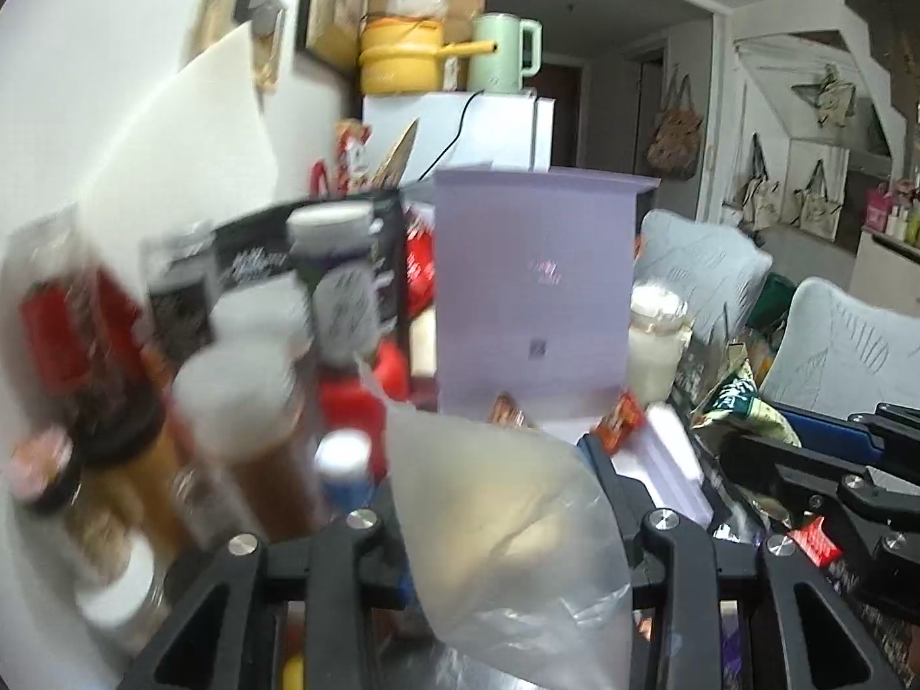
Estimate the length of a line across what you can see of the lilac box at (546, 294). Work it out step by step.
Real size: about 21.7 cm
Endpoints: (436, 292), (629, 296)
Size in pixels = sqrt((629 - 436)^2 + (296 - 292)^2) = 193 px
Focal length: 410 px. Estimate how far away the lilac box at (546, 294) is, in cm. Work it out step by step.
Depth = focal length * real size / size in pixels = 410 * 21.7 / 193 = 46.1 cm
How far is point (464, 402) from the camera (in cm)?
44.9
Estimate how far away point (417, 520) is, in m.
0.079
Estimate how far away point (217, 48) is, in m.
0.260
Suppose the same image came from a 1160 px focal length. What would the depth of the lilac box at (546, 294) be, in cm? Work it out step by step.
Depth = focal length * real size / size in pixels = 1160 * 21.7 / 193 = 130.4 cm
